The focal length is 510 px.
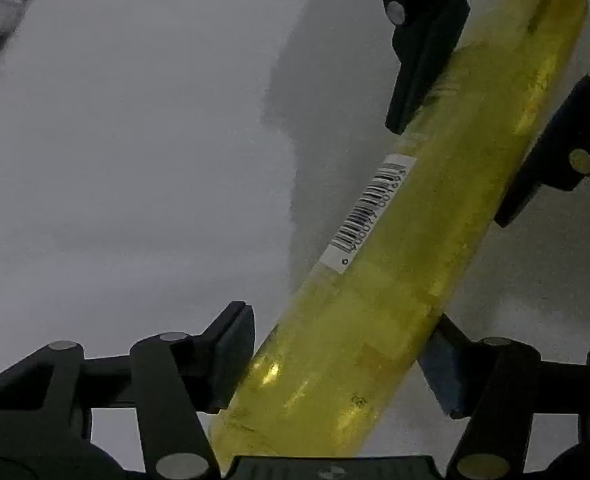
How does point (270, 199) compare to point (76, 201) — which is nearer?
point (270, 199)

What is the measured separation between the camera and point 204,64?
0.913 feet

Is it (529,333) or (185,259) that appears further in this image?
(185,259)

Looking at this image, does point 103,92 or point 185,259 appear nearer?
point 185,259

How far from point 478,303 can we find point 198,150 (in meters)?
0.160

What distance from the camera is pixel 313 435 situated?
0.102 m

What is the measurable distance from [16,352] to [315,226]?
0.202m

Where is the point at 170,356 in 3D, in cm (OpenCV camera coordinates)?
(-2.5, 2.3, 9.7)

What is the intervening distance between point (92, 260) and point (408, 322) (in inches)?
8.30

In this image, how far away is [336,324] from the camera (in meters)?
0.105

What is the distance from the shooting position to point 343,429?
0.336ft

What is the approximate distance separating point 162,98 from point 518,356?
9.97 inches

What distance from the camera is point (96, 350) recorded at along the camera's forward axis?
0.801ft

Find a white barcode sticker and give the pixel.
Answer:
(374, 212)

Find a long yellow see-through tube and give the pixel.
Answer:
(428,209)

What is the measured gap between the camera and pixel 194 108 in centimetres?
26.9

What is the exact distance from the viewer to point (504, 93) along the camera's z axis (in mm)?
112

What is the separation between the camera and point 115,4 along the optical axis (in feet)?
1.132

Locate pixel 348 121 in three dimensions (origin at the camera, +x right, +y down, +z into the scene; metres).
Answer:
(0.025, -0.055, 0.228)
